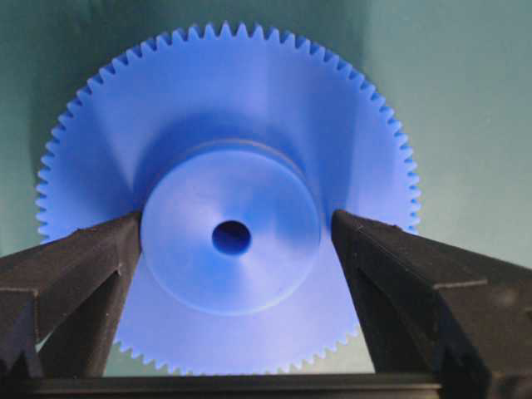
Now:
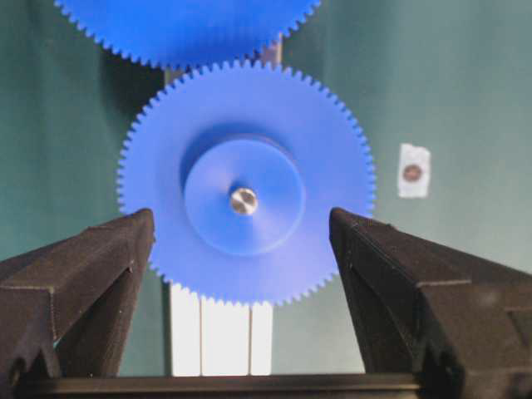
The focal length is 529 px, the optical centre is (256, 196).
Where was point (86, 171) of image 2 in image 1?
out of view
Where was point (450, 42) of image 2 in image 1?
out of view
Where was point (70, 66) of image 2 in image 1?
out of view
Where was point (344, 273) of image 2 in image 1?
on the gripper
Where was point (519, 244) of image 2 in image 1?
hidden
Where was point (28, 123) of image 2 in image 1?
out of view
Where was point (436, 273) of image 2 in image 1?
on the gripper
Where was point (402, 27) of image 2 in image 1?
out of view
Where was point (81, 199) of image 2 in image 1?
out of view
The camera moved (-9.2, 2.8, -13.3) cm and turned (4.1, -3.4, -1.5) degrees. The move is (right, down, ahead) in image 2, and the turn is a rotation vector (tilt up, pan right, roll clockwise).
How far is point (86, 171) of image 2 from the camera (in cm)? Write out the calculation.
Match in image 1: out of view, so can't triangulate
Estimated depth ≈ 32.2 cm
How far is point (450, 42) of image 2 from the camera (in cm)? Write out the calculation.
Match in image 1: out of view, so can't triangulate
Estimated depth ≈ 29.7 cm
